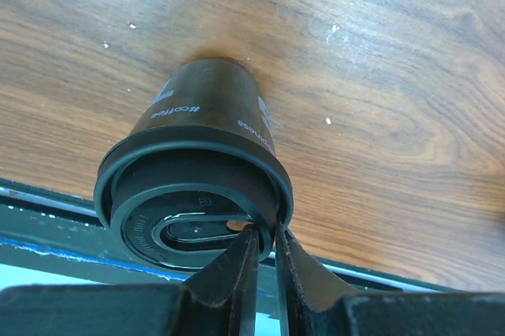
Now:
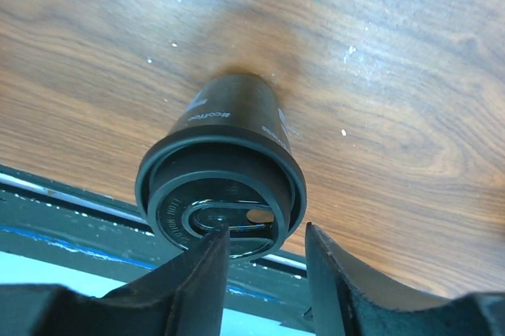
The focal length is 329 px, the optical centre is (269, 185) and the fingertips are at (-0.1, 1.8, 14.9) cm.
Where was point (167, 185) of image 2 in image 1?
[130, 202]
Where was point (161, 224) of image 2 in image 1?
[128, 241]
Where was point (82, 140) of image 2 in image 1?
[38, 136]
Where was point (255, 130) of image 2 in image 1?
[231, 129]
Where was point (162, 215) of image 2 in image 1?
[128, 233]
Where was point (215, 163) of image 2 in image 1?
[185, 173]
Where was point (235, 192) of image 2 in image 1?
[210, 204]
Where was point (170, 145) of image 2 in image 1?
[131, 153]
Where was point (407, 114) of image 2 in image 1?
[397, 99]
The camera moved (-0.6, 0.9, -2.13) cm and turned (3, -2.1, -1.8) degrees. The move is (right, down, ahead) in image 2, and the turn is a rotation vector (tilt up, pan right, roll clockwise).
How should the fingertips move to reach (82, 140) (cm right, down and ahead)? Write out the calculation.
In image 1: (38, 136)
Lens distortion: small
Without the rotation = (38, 136) rotated by (-3, 2.1, 1.8) degrees = (58, 148)
Shift in x = 58 - 82 = -24 px
Pixels from centre = 58 - 269 = -211 px
Depth = (focal length * move right - pixels from centre * move ahead) / shift = (329 * (-0.6) - (-211) * (-2.13)) / (-24) = (-197.4 - 449.43) / (-24) = -646.83 / (-24) = 27.0 cm
Right of the camera ~ -15.6 cm
Down from the camera ~ -3.8 cm
Offset = (right, down, depth) - fingertips = (-15.6, -3.8, 27.0) - (-0.1, 1.8, 14.9) = (-15.5, -5.6, 12.1) cm
Is that point where the fingertips would close? no
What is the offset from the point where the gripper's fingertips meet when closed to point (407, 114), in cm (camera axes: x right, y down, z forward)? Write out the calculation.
In image 1: (397, 99)
Lens distortion: small
Without the rotation = (397, 99) rotated by (-3, 2.1, 1.8) degrees = (412, 120)
Shift in y = 120 - 114 = 6 px, too small to triangulate
Depth ~ 24.4 cm
Right of the camera ~ 10.4 cm
Down from the camera ~ -5.3 cm
Offset = (right, down, depth) - fingertips = (10.4, -5.3, 24.4) - (-0.1, 1.8, 14.9) = (10.5, -7.1, 9.5) cm
Is that point where the fingertips would close? no
